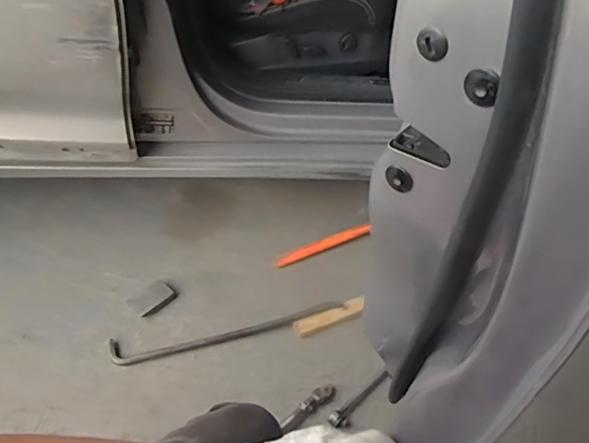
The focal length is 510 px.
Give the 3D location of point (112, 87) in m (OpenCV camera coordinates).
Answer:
(-0.311, -0.230, 0.876)

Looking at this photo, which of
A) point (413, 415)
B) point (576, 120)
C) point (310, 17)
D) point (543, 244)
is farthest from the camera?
point (310, 17)

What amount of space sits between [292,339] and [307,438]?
2.225 feet

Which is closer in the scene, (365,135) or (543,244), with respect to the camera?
(543,244)

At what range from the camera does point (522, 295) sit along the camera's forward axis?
0.893ft

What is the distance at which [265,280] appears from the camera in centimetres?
120.8

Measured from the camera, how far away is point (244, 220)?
1339 millimetres

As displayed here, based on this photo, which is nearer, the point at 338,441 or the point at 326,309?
the point at 338,441

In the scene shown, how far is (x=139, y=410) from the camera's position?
960mm

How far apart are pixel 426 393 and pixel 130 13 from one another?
2.503 ft

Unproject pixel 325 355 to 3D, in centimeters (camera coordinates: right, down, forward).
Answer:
(6.6, 28.3, 108.8)

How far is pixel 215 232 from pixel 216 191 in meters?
0.136

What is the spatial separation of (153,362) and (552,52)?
991 mm

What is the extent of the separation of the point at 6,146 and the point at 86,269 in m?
0.350

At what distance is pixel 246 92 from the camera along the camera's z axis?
1.063m

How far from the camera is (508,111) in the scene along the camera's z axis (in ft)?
0.730

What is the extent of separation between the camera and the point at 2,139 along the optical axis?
37.03 inches

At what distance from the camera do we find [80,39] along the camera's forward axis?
0.805 metres

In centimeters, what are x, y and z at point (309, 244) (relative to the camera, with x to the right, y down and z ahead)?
(3.8, 5.7, 127.6)

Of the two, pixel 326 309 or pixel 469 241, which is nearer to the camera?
pixel 469 241

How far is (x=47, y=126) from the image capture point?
0.926 m

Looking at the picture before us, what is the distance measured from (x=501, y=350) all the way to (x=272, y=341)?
32.76 inches

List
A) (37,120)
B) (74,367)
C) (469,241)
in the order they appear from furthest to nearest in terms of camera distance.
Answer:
(74,367)
(37,120)
(469,241)
